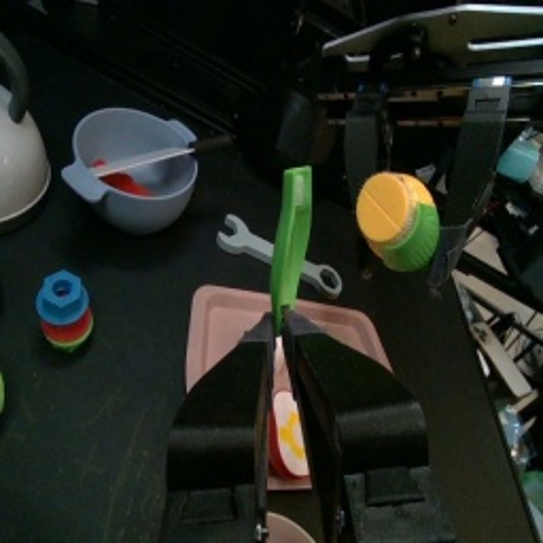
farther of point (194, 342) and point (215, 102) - Point (215, 102).
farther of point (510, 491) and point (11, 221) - Point (510, 491).
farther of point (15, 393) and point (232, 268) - Point (232, 268).
